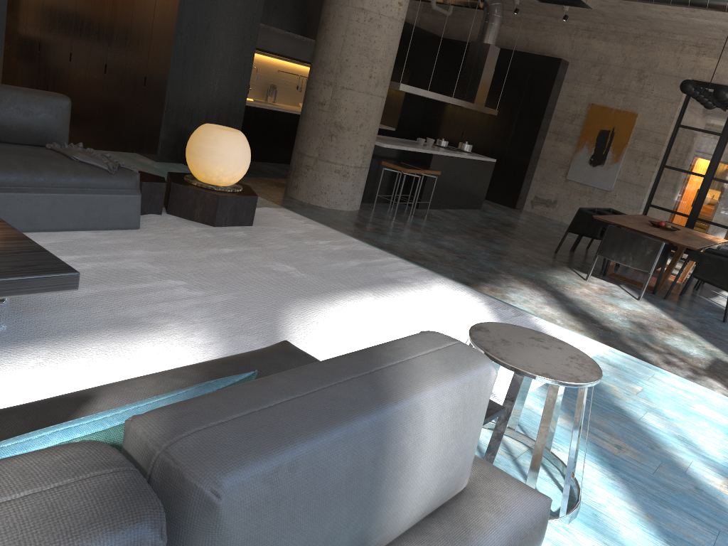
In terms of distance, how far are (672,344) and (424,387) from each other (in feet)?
18.7

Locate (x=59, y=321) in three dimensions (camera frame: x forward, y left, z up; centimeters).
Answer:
(251, 121, -19)

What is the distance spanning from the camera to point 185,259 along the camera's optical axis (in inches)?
142

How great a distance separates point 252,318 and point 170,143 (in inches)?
151

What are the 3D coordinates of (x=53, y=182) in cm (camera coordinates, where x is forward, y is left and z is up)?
(342, 168, 49)

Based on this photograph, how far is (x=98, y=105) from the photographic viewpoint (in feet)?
22.2

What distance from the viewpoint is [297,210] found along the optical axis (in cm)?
780

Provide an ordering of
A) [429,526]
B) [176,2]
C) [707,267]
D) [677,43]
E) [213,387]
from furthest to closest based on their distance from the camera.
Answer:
[677,43] > [707,267] > [176,2] > [429,526] > [213,387]

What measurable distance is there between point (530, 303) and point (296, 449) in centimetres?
567

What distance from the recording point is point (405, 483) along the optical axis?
3.56ft

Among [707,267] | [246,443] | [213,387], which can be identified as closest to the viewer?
[246,443]

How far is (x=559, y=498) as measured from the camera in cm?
217

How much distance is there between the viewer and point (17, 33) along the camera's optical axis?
25.3 feet

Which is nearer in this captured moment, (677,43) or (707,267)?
(707,267)

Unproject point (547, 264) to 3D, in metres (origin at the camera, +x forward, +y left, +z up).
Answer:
(8.29, -2.41, 0.11)

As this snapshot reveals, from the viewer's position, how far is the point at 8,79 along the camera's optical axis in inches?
313

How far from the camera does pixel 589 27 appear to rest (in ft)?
39.8

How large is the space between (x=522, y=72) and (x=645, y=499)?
1157 cm

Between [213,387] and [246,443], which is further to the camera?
[213,387]

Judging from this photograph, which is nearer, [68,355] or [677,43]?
[68,355]

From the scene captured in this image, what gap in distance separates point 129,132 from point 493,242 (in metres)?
5.02

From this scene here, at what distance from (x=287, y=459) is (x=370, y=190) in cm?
873

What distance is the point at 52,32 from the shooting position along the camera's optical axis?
23.6ft
